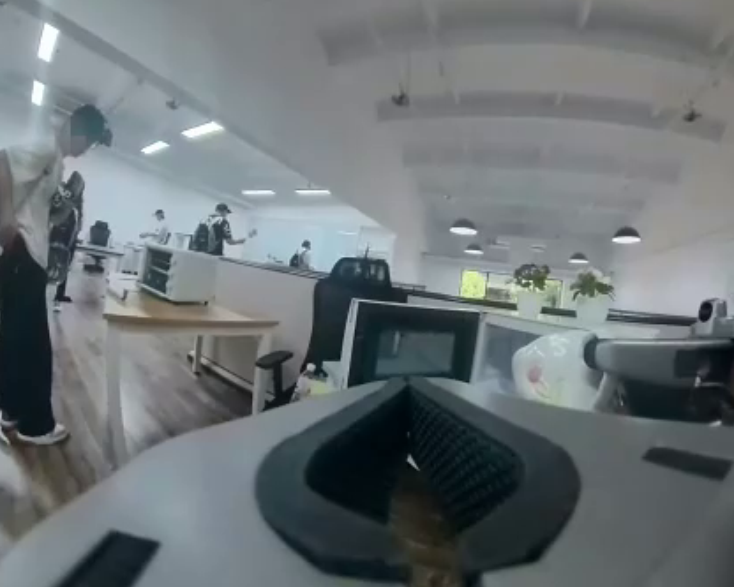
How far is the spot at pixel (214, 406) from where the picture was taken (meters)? 1.672 meters.
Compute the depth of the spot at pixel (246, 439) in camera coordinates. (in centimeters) 6.8 centimeters.
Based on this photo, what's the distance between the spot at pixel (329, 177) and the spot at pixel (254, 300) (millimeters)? 2527 millimeters.
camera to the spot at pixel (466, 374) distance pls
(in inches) 27.5 inches.
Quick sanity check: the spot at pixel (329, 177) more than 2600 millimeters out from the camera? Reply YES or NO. YES.
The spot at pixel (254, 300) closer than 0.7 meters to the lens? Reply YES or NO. NO.
